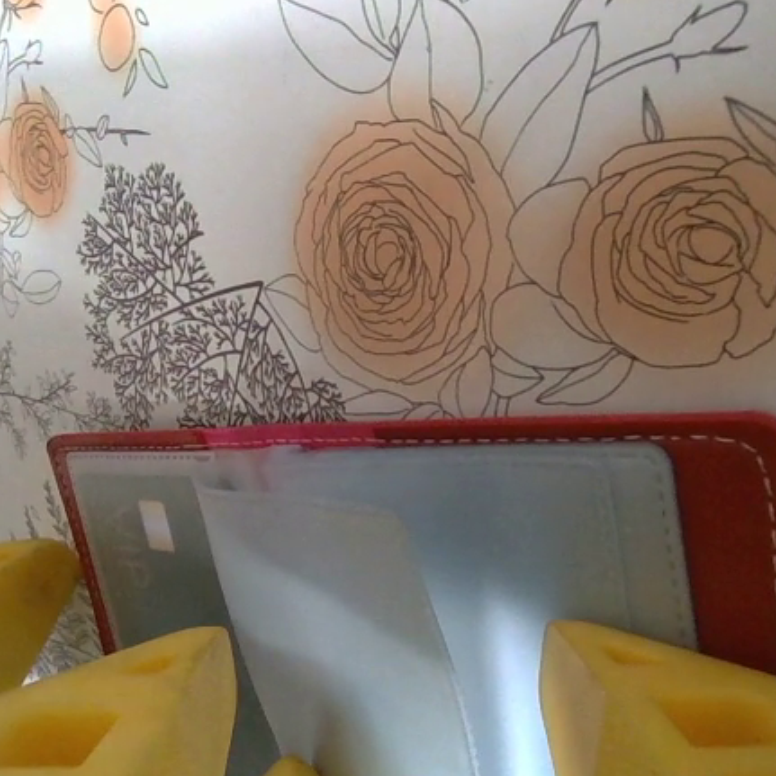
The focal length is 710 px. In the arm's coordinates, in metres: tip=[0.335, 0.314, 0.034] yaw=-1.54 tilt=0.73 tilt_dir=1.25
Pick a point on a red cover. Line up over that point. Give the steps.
Red cover: at (726, 515)
Going straight down, the gripper lands at: (444, 616)
Offset right in the picture ≈ 0.036 m
Offset up in the picture ≈ 0.023 m
Picture right, in the arm's axes = (cos(yaw), sin(yaw)) = (cos(-1.54), sin(-1.54)) = (0.031, -1.000)
Picture up, in the arm's axes = (-sin(yaw), cos(yaw)) = (1.000, 0.031)
Move = offset right × picture right + offset up × picture up = 0.036 × (0.031, -1.000) + 0.023 × (1.000, 0.031) = (0.024, -0.035) m
Target = tip + move = (0.335, 0.314) + (0.024, -0.035) = (0.359, 0.279) m
Length of the move = √(0.024² + (-0.035)²) = 0.042 m
Lined up already (within 0.02 m)? 0.042 ≥ 0.02, so no
